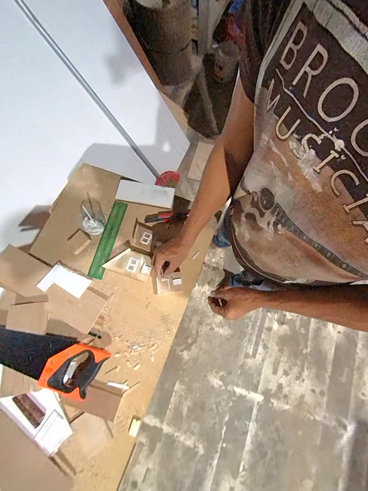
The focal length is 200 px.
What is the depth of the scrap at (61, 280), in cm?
59.0
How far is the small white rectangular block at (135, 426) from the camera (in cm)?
49.4
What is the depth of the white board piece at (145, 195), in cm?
66.8
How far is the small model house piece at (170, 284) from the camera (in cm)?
57.1
